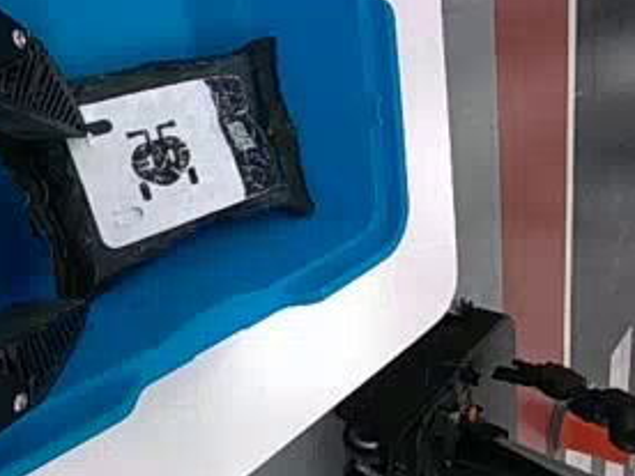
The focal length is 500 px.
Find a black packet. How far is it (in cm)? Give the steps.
Location: (182, 164)
Edge pixels: (126, 72), (186, 233)
Apparent size = sqrt((186 - 126)**2 + (233 - 72)**2) = 172 px
Actual size ~ 7.1 cm
Distance = focal length * actual size / apparent size = 500 * 7.1 / 172 = 20.6 cm
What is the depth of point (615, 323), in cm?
380.9
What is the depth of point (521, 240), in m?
2.46
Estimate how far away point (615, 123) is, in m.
3.27
